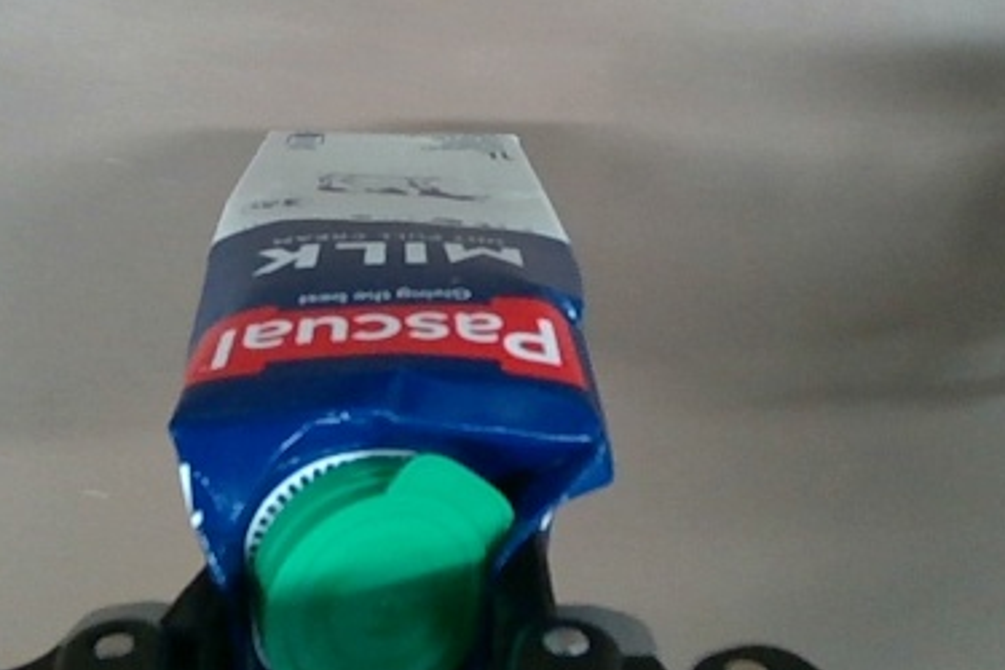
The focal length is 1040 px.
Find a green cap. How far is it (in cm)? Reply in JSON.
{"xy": [368, 588], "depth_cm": 12.0}
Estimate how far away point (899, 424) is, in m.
0.401
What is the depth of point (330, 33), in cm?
36.7
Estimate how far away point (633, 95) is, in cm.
37.4
